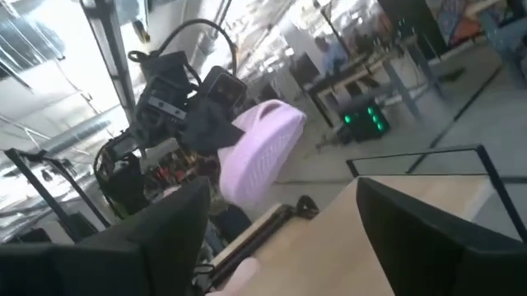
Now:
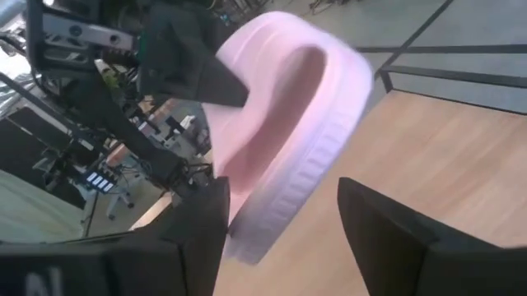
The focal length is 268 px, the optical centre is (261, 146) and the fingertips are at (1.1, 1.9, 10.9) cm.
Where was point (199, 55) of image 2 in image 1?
[221, 123]
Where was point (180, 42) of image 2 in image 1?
[213, 116]
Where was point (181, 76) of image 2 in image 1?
[210, 133]
